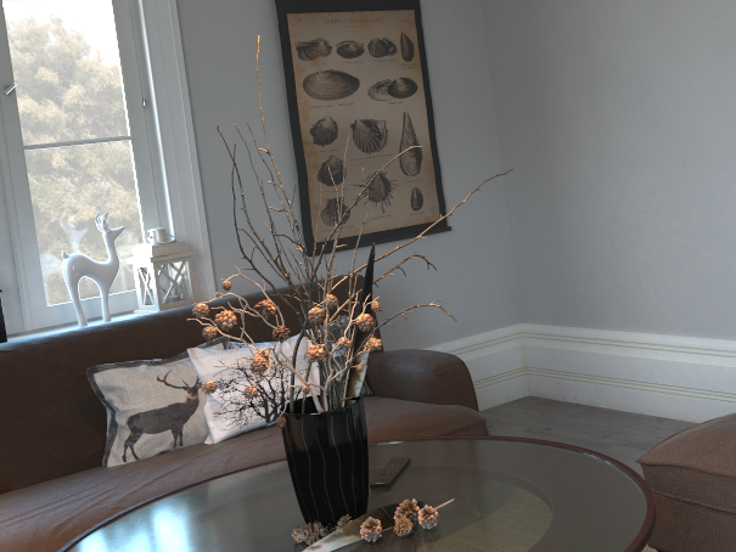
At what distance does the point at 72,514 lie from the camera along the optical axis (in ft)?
9.63

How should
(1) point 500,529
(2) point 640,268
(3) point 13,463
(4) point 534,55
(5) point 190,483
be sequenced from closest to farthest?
(1) point 500,529, (5) point 190,483, (3) point 13,463, (2) point 640,268, (4) point 534,55

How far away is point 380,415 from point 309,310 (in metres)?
1.30

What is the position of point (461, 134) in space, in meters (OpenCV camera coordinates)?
(0.45, -0.68, 5.12)

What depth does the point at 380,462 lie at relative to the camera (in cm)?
280

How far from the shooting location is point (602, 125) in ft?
15.2

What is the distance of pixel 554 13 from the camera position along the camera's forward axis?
4768 mm

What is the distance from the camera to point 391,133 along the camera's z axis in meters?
4.86

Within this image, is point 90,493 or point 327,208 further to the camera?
point 327,208

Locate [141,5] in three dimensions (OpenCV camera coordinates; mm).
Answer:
(-888, -1064, 4253)

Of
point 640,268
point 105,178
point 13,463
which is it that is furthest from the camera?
point 640,268

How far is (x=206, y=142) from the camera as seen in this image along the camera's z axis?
4423mm

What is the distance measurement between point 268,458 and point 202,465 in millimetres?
187

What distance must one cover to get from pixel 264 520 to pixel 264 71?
2.52 m

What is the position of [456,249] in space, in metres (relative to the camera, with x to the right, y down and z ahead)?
(0.42, -0.12, 5.12)

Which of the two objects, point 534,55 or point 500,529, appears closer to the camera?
point 500,529

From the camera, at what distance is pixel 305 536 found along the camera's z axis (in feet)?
7.39

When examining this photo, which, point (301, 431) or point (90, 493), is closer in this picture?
point (301, 431)

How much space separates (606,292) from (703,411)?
704 millimetres

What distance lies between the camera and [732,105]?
13.3ft

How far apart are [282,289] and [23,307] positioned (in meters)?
0.96

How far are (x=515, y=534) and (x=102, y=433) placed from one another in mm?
1792

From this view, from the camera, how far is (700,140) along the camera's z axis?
4.20 meters
